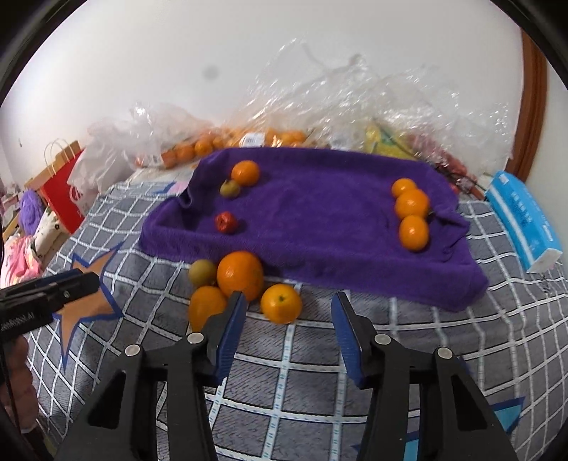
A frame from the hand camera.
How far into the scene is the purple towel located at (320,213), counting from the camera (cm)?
The purple towel located at (320,213) sits about 25.1 centimeters away.
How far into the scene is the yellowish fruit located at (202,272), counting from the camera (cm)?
The yellowish fruit located at (202,272) sits about 18.1 centimeters away.
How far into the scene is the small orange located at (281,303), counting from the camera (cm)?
The small orange located at (281,303) sits about 15.1 centimeters away.
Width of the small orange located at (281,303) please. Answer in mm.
I'd put it at 31 millimeters.
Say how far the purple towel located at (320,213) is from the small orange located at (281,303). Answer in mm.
My estimate is 133 millimeters.
